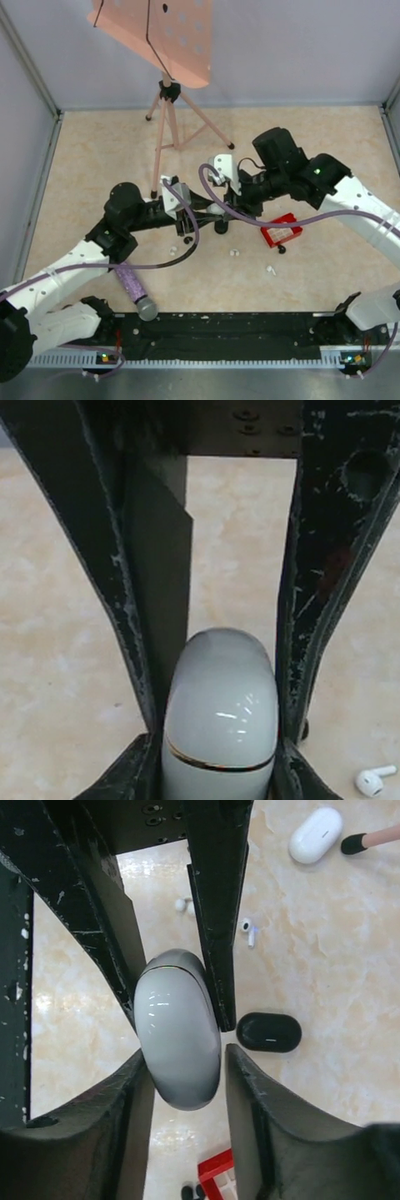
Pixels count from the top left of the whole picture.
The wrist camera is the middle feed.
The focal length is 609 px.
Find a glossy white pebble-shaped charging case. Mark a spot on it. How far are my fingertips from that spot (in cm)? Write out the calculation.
Where the fingertips would meet: pixel (211, 754), depth ≈ 14.9 cm
Glossy white pebble-shaped charging case: pixel (216, 745), depth ≈ 11.0 cm
Forward = object depth - fingertip depth = 11.0 - 14.9 = -3.9 cm
Right of the fingertips ≈ 0.1 cm
Down from the fingertips ≈ -0.7 cm
Total distance = √(forward² + right² + down²) = √((-3.9)² + 0.1² + (-0.7)²) = 4.0 cm
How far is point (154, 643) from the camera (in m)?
0.14
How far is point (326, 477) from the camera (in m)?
0.10
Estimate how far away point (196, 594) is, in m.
0.54
